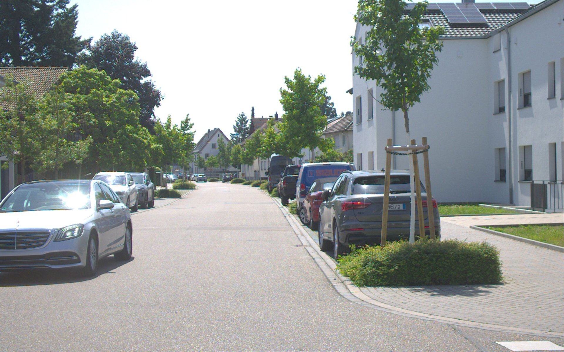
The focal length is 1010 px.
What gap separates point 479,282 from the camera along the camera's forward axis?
13461 mm

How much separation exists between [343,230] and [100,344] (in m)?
9.32

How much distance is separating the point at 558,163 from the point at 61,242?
81.5 ft

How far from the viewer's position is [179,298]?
41.2 feet

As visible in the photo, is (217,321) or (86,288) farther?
(86,288)

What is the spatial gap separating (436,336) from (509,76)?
3446 centimetres

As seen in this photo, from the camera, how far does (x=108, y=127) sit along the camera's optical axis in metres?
63.7

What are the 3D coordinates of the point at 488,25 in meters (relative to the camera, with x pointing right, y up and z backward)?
(9.46, 6.64, -45.66)

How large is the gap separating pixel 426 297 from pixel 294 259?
641 centimetres

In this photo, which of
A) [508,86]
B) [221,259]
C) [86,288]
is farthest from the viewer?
[508,86]

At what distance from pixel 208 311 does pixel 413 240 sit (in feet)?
12.7

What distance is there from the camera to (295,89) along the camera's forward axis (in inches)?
1534

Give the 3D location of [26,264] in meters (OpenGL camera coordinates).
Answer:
(-3.78, -1.36, -15.02)

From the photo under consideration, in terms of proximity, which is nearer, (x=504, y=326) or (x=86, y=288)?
(x=504, y=326)

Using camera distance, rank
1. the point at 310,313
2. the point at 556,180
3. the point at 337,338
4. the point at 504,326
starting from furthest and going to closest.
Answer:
the point at 556,180
the point at 310,313
the point at 504,326
the point at 337,338

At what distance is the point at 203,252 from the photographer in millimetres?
20381

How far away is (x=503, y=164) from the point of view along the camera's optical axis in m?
43.5

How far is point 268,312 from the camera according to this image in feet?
36.5

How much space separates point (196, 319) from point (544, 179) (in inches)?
1146

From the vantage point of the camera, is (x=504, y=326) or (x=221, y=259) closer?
(x=504, y=326)

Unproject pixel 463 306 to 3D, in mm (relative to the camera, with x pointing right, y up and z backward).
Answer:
(2112, -1535, -11560)

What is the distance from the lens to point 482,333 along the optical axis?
32.1ft

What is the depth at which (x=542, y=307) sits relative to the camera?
11.3 metres
